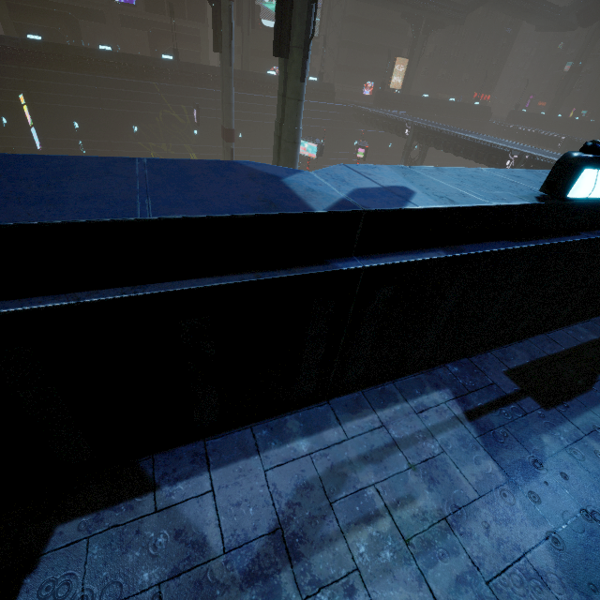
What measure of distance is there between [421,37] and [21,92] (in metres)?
50.0

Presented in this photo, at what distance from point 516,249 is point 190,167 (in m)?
2.98

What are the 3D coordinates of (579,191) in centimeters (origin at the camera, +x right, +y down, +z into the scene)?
(264, -102, 283)

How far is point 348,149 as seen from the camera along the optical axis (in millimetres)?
46062

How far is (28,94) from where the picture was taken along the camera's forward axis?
29516 millimetres

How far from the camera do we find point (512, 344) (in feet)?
14.0

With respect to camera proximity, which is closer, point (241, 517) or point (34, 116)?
point (241, 517)

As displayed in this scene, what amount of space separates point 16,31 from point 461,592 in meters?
60.2

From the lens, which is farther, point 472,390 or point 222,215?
point 472,390

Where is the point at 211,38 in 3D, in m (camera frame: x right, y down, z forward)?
(-21.72, -64.02, 73.56)

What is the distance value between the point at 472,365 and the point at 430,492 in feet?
6.12

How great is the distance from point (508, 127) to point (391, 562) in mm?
68370

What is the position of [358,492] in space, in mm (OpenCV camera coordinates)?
(485, 1595, 2484)

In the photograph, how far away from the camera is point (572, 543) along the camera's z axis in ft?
7.82

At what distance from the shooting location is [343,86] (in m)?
50.5

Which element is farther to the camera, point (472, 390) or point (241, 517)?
point (472, 390)

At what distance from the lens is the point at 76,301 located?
1504mm

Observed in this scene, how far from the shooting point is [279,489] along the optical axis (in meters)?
2.43

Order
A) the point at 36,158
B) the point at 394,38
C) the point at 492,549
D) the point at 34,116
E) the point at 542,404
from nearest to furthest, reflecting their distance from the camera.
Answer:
the point at 36,158 < the point at 492,549 < the point at 542,404 < the point at 34,116 < the point at 394,38

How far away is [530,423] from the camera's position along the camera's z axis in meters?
3.24

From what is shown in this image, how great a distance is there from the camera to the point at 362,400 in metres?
3.20

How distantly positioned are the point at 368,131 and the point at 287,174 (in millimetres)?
50490

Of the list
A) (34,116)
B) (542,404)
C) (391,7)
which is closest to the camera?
(542,404)
